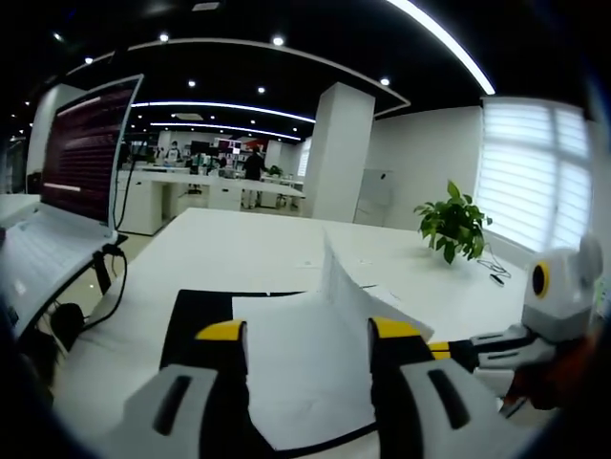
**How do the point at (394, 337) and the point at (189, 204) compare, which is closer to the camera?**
point at (394, 337)

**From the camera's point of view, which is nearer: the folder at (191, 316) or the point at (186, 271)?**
folder at (191, 316)

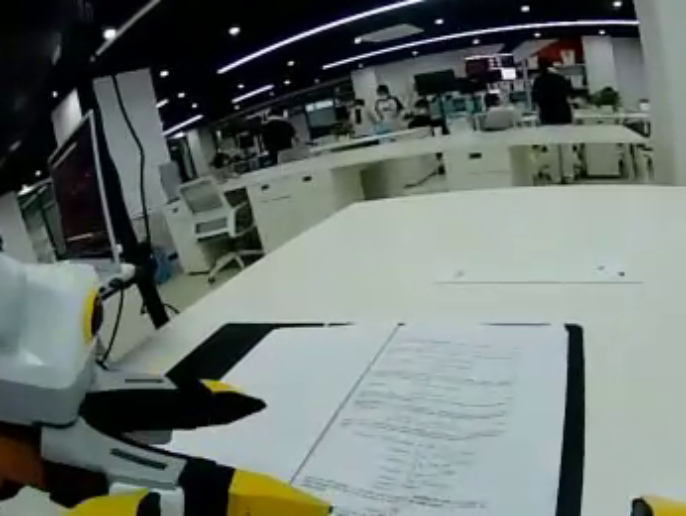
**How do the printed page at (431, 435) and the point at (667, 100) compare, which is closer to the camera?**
printed page at (431, 435)

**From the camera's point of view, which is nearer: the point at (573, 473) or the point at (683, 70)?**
point at (573, 473)

